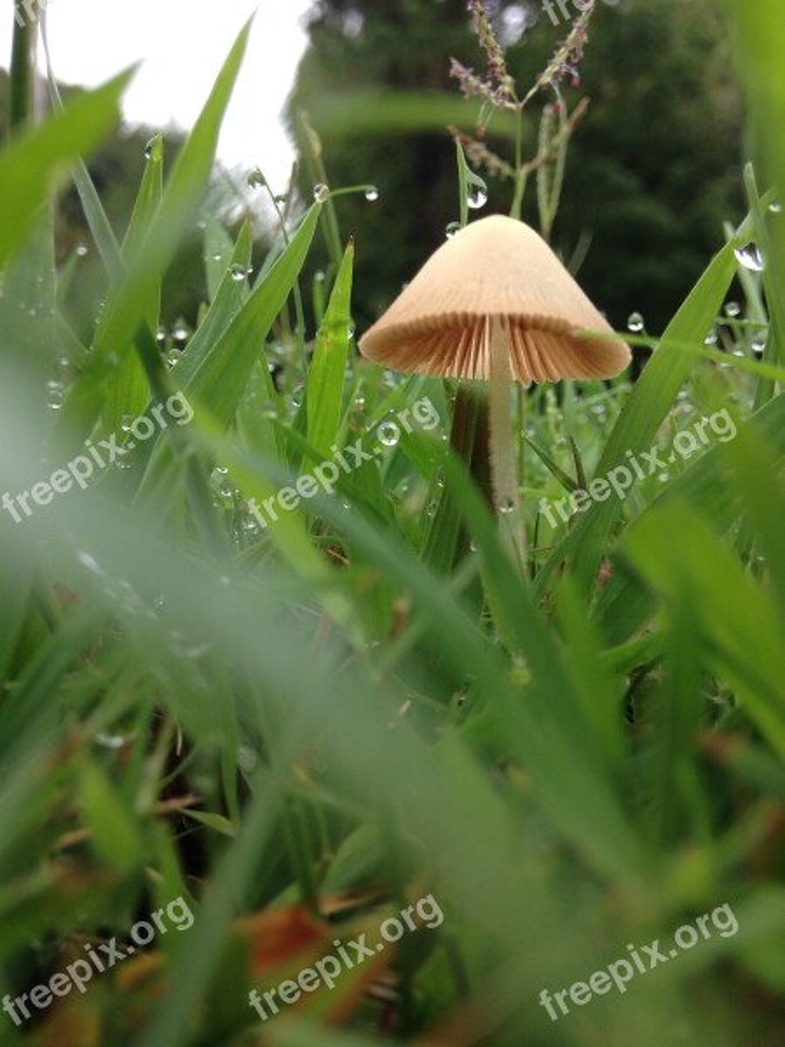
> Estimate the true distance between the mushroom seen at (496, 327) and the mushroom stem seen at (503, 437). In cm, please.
1.2
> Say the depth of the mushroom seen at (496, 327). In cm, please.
14.6
